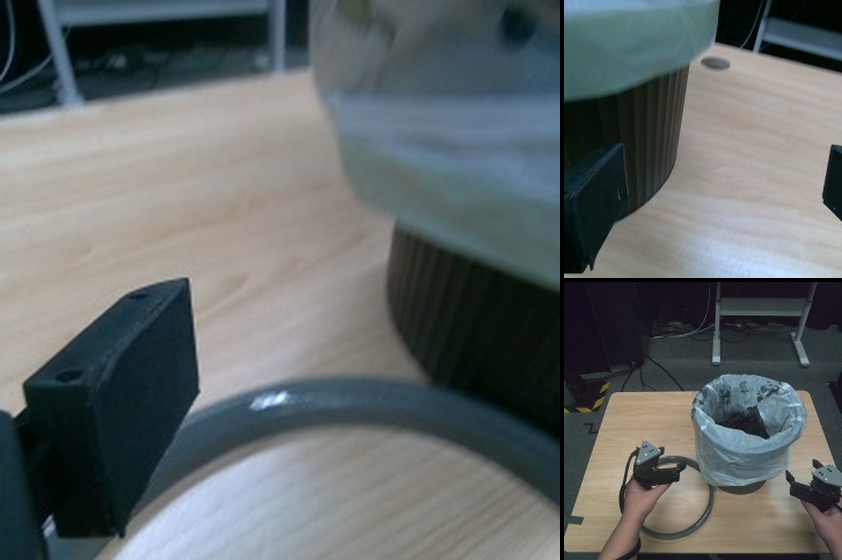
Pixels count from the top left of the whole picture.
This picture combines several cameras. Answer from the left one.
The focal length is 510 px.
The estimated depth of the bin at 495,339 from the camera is 19 centimeters.
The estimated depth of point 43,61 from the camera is 172 centimeters.
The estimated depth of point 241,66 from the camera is 195 centimeters.
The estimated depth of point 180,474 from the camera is 21 centimeters.
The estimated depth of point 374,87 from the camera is 16 centimeters.
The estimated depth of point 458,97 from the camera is 13 centimeters.
